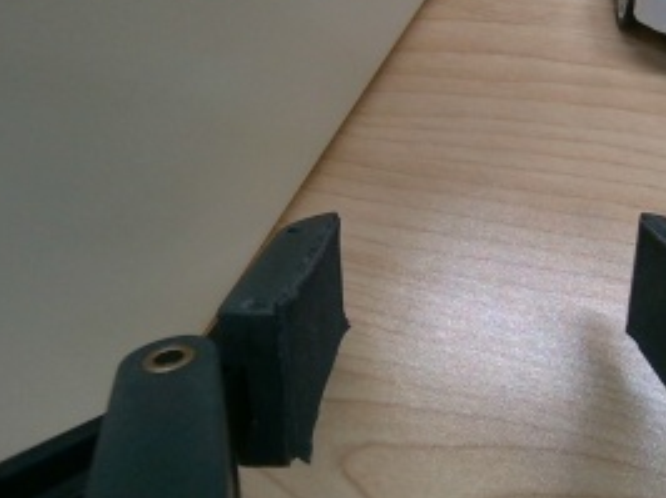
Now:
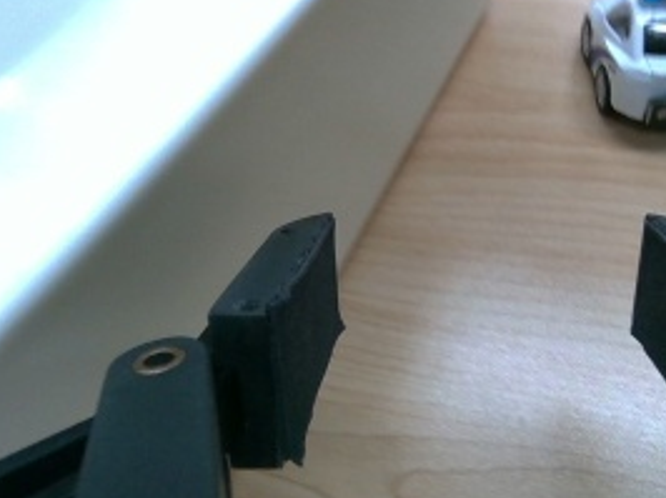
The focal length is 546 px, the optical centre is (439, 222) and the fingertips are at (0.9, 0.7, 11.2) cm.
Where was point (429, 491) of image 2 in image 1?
[384, 468]
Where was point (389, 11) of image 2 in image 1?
out of view
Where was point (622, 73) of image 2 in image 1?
out of view
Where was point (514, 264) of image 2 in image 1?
[505, 201]
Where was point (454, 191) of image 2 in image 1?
[438, 113]
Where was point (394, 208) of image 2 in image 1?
[364, 131]
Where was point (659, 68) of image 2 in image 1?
out of view
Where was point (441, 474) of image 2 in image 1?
[400, 448]
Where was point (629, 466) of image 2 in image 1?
[627, 449]
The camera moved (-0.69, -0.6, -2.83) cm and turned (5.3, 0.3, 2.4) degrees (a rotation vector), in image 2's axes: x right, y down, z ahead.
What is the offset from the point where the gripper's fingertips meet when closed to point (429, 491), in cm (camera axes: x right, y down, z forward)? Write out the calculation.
In image 1: (384, 468)
Lens distortion: small
With the camera's turn undone = (384, 468) rotated by (-5.3, -0.3, -2.4) degrees = (390, 534)
Disparity in y = 534 - 491 = 43 px
Pixels from centre = 534 - 222 = 312 px
Depth = (focal length * move down - pixels from centre * move ahead) / disparity = (546 * (-0.6) - 312 * (-2.83)) / 43 = (-327.6 - (-882.96)) / 43 = 555.36 / 43 = 12.9 cm
Right of the camera = (x - centre x) * depth / focal length = (429 - 439) * 12.9 / 546 = -0.2 cm
Down from the camera = (y - centre y) * depth / focal length = (491 - 222) * 12.9 / 546 = 6.4 cm
Offset = (right, down, depth) - fingertips = (-0.2, 6.4, 12.9) - (0.9, 0.7, 11.2) = (-1.1, 5.7, 1.7) cm
Between the fingers? no
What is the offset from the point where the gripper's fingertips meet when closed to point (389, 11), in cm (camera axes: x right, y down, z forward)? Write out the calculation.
In image 1: out of view, so can't triangulate
Estimated depth ≈ 15.6 cm
Right of the camera = (x - centre x) * depth / focal length = (389 - 439) * 15.6 / 546 = -1.4 cm
Down from the camera = (y - centre y) * depth / focal length = (11 - 222) * 15.6 / 546 = -6.0 cm
Offset = (right, down, depth) - fingertips = (-1.4, -6.0, 15.6) - (0.9, 0.7, 11.2) = (-2.3, -6.7, 4.4) cm
Between the fingers? no
